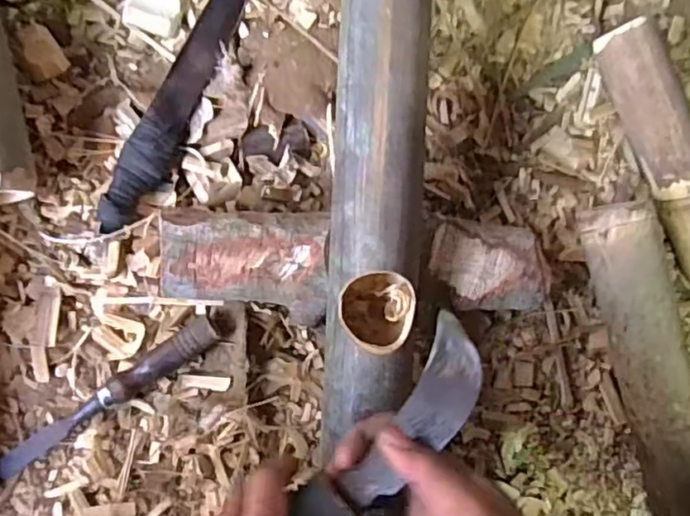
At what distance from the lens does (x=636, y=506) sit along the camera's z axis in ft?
2.007

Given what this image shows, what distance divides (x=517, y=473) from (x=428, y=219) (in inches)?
10.15

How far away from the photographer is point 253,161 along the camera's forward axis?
21.94 inches

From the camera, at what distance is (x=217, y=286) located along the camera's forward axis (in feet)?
1.624

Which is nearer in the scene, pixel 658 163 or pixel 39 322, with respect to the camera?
pixel 39 322

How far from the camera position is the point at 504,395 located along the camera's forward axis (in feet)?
1.937

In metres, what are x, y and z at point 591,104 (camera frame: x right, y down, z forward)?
(0.240, -0.149, 0.616)

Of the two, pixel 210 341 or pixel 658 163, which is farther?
pixel 658 163

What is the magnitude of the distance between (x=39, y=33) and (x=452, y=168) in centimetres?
37.4

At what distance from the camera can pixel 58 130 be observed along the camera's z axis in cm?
52.8

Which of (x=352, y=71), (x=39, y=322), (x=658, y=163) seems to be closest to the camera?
(x=352, y=71)

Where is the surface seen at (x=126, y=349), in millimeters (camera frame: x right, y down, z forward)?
(-182, 77, 525)

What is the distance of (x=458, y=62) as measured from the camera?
58.5 cm

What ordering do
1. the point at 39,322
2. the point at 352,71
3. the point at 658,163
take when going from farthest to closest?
the point at 658,163
the point at 39,322
the point at 352,71

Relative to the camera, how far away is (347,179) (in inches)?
18.30

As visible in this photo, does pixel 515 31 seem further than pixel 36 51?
Yes

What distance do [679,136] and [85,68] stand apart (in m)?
0.520

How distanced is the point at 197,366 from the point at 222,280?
91 millimetres

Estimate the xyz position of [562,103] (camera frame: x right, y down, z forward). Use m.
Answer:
(0.210, -0.149, 0.613)

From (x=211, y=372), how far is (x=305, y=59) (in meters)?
0.285

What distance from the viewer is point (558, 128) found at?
0.609m

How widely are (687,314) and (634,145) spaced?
177 millimetres

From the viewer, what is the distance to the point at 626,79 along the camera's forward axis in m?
0.572
